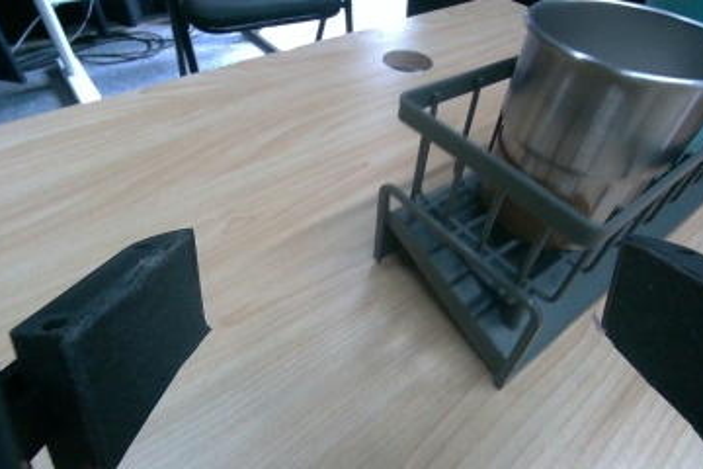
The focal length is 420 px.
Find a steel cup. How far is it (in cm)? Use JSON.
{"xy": [616, 108], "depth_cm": 13.7}
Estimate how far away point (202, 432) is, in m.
0.174
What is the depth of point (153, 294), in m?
0.075
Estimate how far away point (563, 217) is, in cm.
12.8
